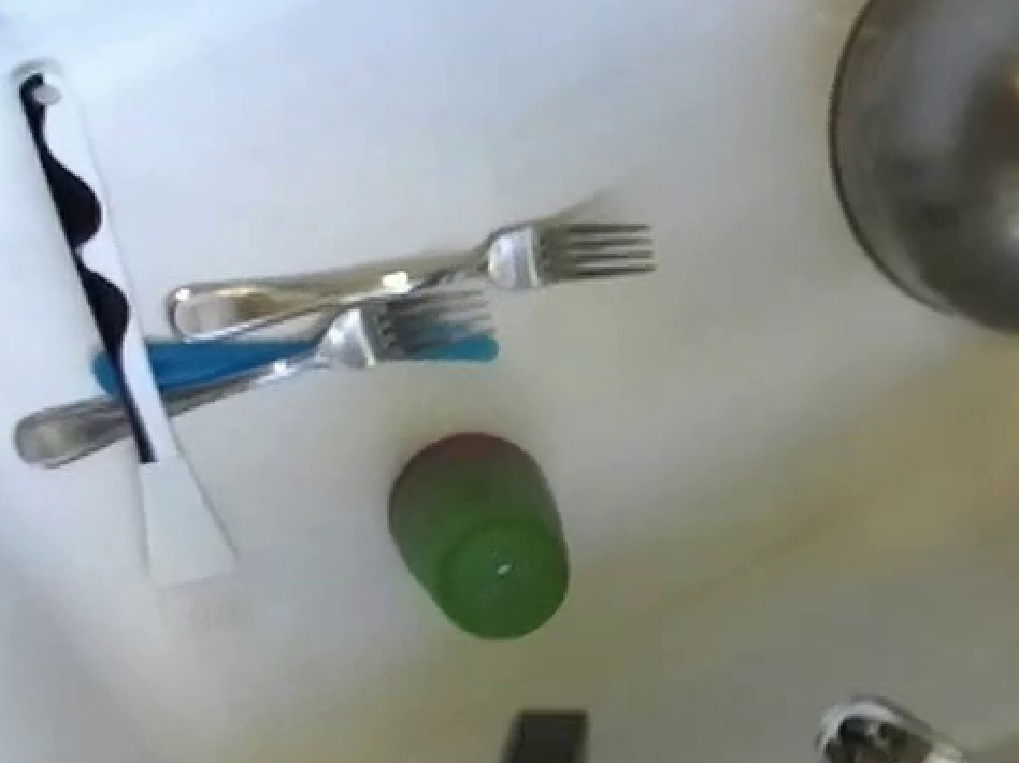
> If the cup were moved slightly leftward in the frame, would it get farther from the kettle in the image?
Yes
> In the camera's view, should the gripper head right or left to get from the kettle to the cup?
Left
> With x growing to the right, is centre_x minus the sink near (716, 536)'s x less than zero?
Yes
